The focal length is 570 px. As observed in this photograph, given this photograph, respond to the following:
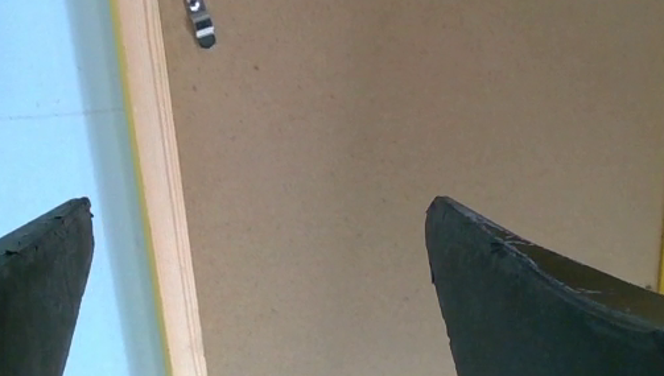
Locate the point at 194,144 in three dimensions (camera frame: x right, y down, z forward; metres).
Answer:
(-0.060, -0.019, 0.240)

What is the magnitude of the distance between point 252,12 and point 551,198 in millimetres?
211

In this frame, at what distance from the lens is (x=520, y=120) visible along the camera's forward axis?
1.053 feet

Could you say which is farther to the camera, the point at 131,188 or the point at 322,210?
the point at 322,210

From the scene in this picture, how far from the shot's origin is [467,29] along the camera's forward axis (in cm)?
29.0

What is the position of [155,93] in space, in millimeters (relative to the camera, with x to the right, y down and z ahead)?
(-72, -39, 223)

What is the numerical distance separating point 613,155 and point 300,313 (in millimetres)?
216

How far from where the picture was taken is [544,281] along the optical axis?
96 millimetres

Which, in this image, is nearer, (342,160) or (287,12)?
(287,12)

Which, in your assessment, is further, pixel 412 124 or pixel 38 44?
pixel 412 124

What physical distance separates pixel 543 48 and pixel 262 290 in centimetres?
19.7

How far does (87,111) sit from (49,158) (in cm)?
2.4

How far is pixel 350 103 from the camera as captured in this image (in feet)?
0.890

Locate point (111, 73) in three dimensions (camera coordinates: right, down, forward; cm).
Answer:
(-8.8, -4.6, 21.6)

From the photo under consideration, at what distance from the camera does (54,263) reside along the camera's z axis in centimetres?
11.8

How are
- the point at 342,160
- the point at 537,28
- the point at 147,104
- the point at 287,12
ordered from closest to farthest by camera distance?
the point at 147,104
the point at 287,12
the point at 342,160
the point at 537,28

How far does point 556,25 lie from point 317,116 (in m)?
0.147

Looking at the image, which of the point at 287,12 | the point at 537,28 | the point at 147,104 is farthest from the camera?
the point at 537,28

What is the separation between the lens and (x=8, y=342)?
0.097m

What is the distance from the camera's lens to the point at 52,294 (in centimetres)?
11.7

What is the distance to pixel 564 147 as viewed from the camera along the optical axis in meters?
0.341

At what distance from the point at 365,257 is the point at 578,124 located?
5.92 inches

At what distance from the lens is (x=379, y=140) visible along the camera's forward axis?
0.933ft
